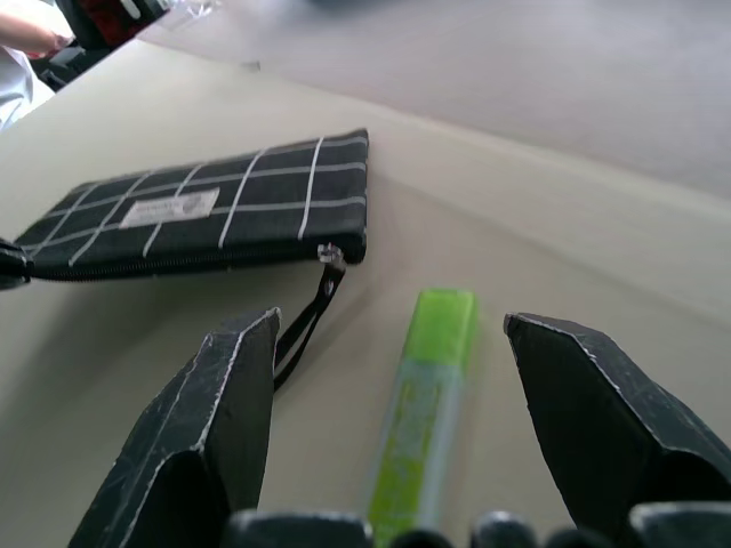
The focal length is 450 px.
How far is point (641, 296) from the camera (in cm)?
14.8
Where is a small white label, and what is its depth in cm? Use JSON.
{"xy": [197, 204], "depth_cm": 22.2}
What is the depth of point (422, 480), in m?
0.125
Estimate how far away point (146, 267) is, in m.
0.203
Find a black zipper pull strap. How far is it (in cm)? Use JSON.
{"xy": [16, 265], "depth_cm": 21.6}
